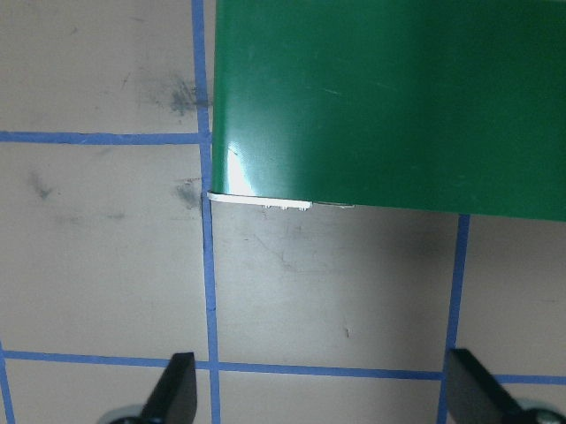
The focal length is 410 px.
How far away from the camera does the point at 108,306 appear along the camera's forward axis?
0.426 metres

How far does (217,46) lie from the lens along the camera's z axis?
0.295m

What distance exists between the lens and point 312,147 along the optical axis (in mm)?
302

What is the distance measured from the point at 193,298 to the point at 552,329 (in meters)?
0.356

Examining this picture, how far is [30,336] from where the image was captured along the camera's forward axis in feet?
1.445

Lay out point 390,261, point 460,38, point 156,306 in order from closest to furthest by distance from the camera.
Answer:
point 460,38, point 390,261, point 156,306

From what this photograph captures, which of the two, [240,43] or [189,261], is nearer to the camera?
[240,43]

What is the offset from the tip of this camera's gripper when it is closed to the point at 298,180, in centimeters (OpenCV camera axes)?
(-0.3, -8.2, 14.6)

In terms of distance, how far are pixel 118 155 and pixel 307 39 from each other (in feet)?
0.699

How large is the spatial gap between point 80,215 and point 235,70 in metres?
0.227

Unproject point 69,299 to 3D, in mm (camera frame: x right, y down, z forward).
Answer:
(-227, 92, 427)

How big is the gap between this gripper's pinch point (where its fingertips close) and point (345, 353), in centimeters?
27.7

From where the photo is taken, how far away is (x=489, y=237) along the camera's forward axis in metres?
0.381

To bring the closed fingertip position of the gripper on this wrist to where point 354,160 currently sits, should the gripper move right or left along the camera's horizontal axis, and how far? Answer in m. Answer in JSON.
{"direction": "right", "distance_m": 0.038}

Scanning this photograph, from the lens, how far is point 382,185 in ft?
0.995

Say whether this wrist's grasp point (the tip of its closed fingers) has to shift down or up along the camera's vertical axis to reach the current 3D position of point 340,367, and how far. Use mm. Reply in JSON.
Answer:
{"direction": "down", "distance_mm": 103}

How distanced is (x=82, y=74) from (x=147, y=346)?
0.278 metres

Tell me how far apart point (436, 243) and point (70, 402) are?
431 millimetres

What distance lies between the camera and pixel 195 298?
1.367 feet

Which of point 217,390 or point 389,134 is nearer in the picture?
point 389,134

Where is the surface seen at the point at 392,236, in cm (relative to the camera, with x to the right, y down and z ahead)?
(10.0, 2.4, 38.8)

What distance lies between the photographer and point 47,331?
1.436ft

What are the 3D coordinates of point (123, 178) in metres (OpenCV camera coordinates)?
(-0.157, -0.031, 0.394)

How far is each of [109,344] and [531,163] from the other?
0.430 meters

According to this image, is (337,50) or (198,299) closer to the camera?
(337,50)

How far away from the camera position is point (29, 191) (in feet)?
1.324

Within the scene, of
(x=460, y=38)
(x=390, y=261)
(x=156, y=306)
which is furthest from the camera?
(x=156, y=306)
